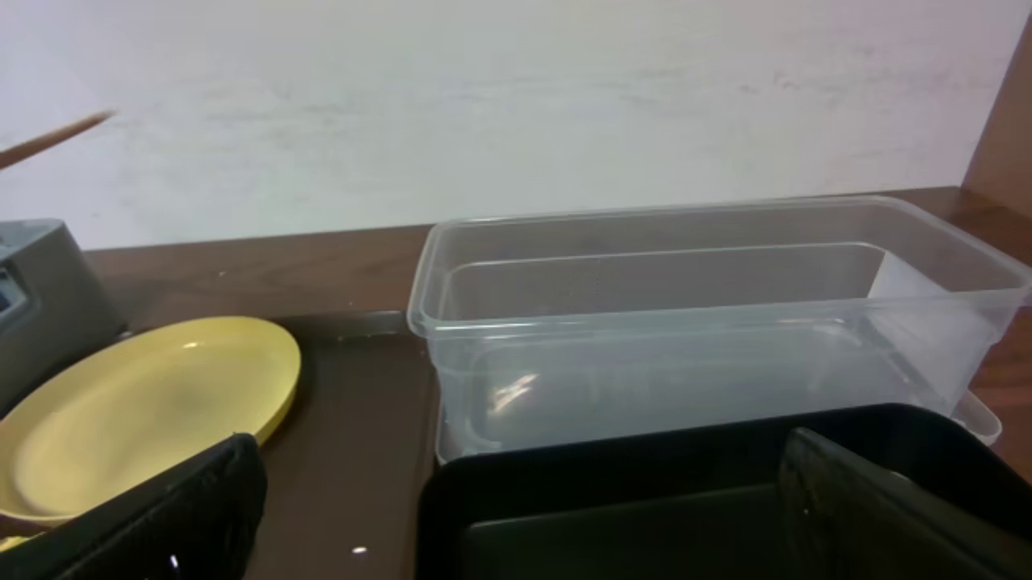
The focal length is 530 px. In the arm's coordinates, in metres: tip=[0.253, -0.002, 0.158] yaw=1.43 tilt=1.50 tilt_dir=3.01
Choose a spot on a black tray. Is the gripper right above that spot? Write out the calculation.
Black tray: at (650, 506)
Going straight down, the gripper lands: below the picture
Gap right in the picture ≈ 0.058 m
Gap up in the picture ≈ 0.116 m
Picture right, in the arm's axes = (cos(yaw), sin(yaw)) = (cos(1.43), sin(1.43)) = (0.140, 0.990)
Picture up, in the arm's axes = (-sin(yaw), cos(yaw)) = (-0.990, 0.140)
Move = gap right × picture right + gap up × picture up = 0.058 × (0.140, 0.990) + 0.116 × (-0.990, 0.140) = (-0.107, 0.074) m
Goal = tip + move = (0.253, -0.002) + (-0.107, 0.074) = (0.146, 0.072) m
Length of the move = √((-0.107)² + 0.074²) = 0.130 m
Lined up (within 0.02 m)? 0.130 ≥ 0.02, so no
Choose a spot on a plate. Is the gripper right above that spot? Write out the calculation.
Plate: at (187, 385)
Going straight down, the gripper lands: below the picture
Gap right in the picture ≈ -0.251 m
Gap up in the picture ≈ 0.229 m
Picture right, in the arm's axes = (cos(yaw), sin(yaw)) = (cos(1.43), sin(1.43)) = (0.140, 0.990)
Picture up, in the arm's axes = (-sin(yaw), cos(yaw)) = (-0.990, 0.140)
Move = gap right × picture right + gap up × picture up = -0.251 × (0.140, 0.990) + 0.229 × (-0.990, 0.140) = (-0.262, -0.216) m
Goal = tip + move = (0.253, -0.002) + (-0.262, -0.216) = (-0.009, -0.218) m
Length of the move = √((-0.262)² + (-0.216)²) = 0.340 m
Lined up (within 0.02 m)? 0.340 ≥ 0.02, so no
